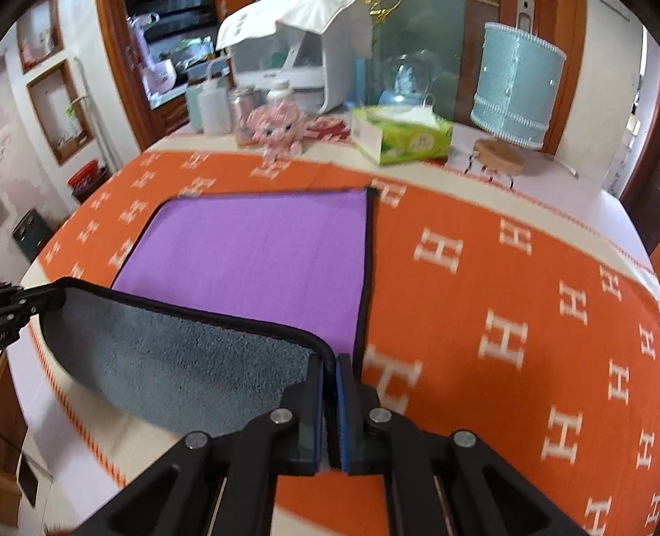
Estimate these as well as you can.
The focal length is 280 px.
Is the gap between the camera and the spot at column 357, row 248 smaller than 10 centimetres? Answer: No
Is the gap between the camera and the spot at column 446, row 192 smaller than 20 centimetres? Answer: No
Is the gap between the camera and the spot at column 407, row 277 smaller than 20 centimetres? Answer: No
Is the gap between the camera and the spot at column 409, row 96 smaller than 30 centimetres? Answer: No
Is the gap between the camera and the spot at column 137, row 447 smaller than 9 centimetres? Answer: No
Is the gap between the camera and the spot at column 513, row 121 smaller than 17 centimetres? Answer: No
